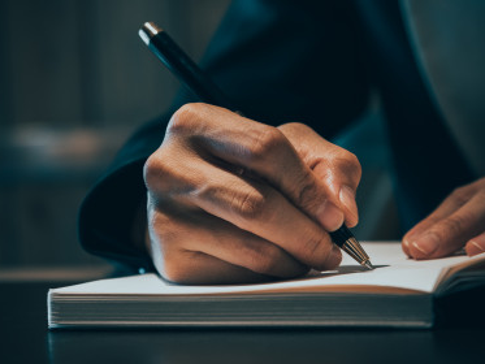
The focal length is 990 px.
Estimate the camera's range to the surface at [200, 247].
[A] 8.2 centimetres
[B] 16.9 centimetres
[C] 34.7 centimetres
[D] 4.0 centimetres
C
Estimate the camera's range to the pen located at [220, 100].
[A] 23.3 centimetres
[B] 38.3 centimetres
B
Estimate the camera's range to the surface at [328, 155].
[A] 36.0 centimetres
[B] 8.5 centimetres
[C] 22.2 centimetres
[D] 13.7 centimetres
A
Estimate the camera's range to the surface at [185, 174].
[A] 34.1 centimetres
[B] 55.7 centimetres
A
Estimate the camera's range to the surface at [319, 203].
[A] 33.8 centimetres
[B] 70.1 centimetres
A
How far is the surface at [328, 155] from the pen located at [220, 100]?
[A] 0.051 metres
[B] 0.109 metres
A
